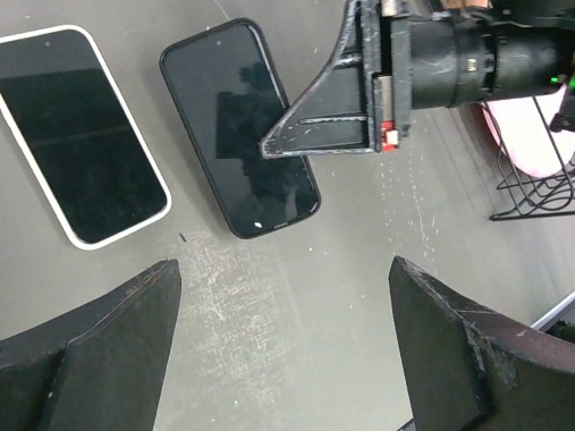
Which one's nearer, the surface at 456,377 or the surface at 264,242?
The surface at 456,377
the surface at 211,20 vs the surface at 458,140, which is further away
The surface at 458,140
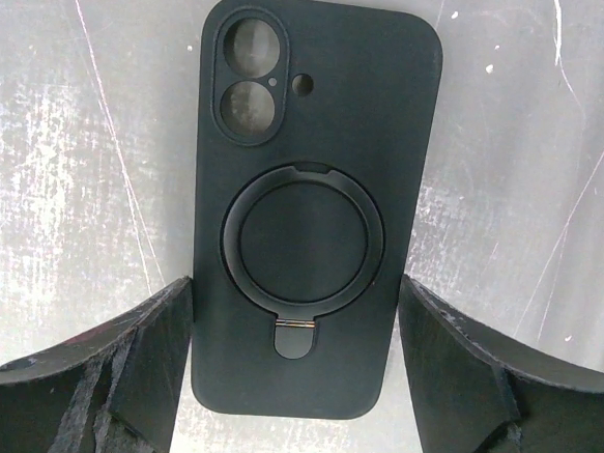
Which one's nearer, the surface at 333,21 or the surface at 492,381?
The surface at 492,381
the surface at 566,345 vs the surface at 214,153, which is further away
The surface at 566,345
